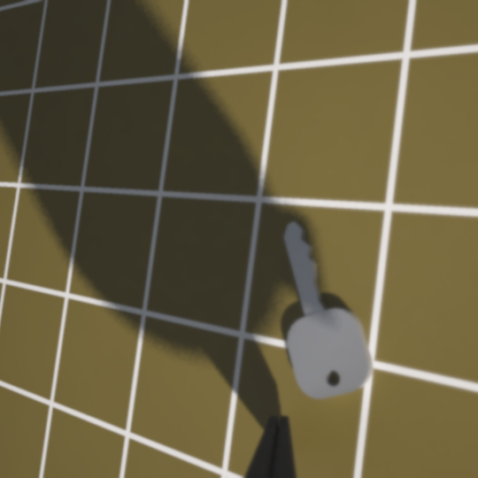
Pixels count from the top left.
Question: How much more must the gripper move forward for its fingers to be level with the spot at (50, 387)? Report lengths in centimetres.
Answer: Approx. 4.9cm.

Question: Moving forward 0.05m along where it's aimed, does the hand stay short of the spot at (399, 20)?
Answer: No.

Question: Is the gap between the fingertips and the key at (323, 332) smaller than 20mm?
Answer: No.

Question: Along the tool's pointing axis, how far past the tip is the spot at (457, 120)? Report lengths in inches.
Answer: Approx. 0.2in.

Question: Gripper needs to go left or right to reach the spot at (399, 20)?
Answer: Right.

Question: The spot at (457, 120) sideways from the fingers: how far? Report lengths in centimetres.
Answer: 4.4cm right.

